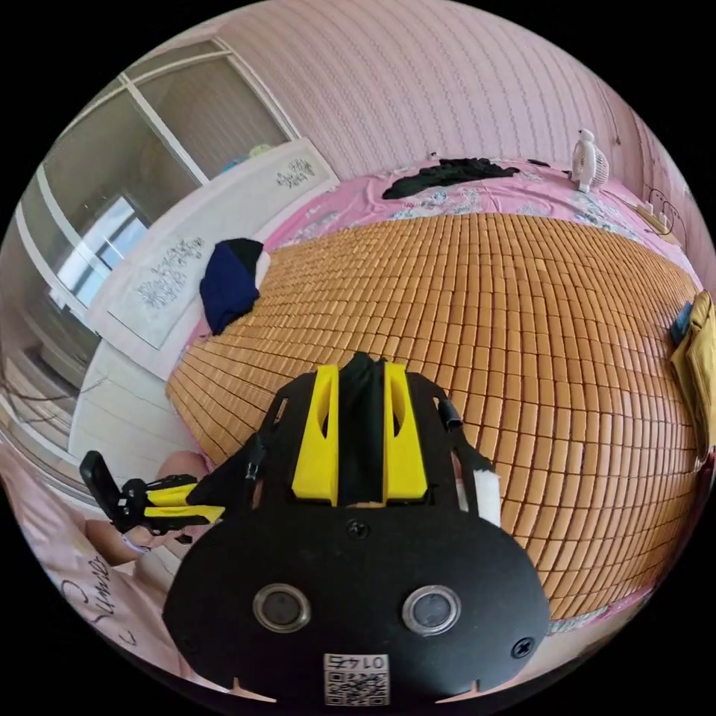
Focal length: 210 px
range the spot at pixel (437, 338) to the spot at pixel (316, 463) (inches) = 11.6
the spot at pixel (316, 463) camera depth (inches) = 2.6
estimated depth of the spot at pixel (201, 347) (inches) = 28.2
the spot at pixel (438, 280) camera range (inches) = 14.8
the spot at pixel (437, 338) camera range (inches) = 12.4
